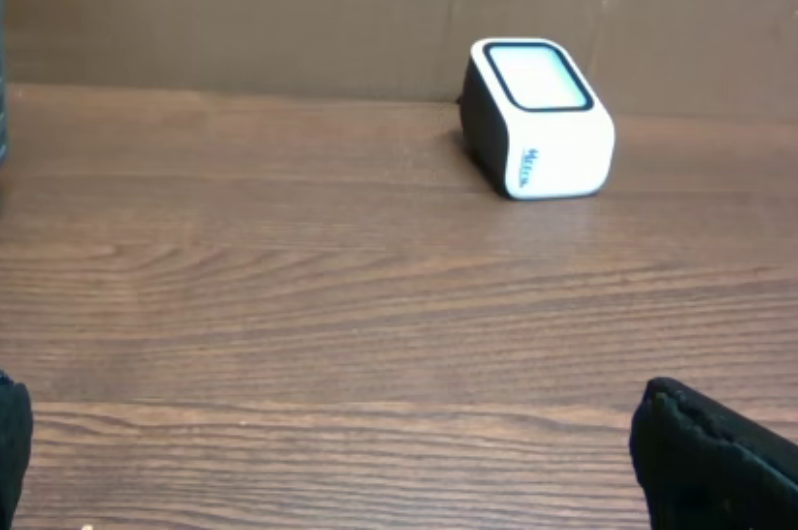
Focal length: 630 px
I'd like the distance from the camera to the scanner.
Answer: 0.461 m
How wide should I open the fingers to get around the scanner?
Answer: 0.115 m
